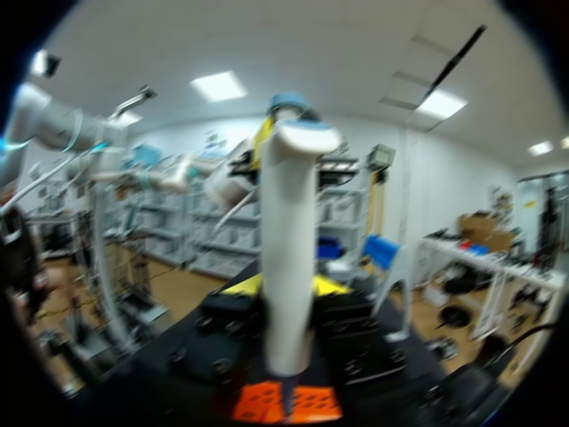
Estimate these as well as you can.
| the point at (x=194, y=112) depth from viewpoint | 8.9 feet |
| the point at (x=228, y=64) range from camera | 5.2 feet |
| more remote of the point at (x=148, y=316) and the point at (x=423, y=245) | the point at (x=423, y=245) |
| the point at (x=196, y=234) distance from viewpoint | 7.9 feet |
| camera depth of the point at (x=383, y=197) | 7.8 feet |
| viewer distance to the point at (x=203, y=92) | 6.9 feet |
